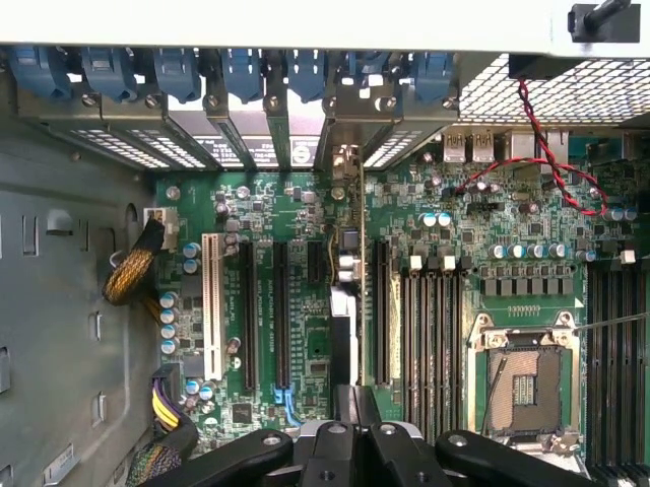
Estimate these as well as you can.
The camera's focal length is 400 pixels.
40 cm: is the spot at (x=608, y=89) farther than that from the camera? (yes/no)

no

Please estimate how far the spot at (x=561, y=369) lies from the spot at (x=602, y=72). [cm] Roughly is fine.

19 cm

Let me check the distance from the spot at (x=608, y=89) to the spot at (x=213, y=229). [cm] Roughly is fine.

21 cm

